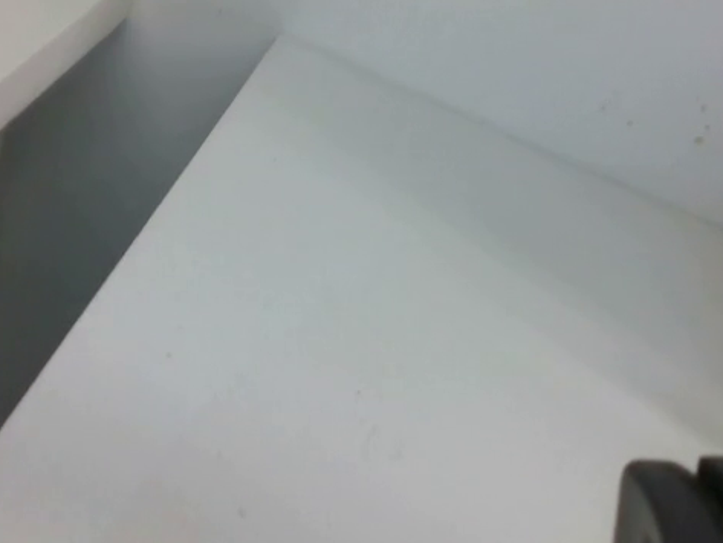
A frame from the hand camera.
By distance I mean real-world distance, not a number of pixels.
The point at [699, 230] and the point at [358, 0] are eleven inches apart.
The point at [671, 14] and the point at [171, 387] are sixteen inches apart.
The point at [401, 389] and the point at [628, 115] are twelve inches apart.
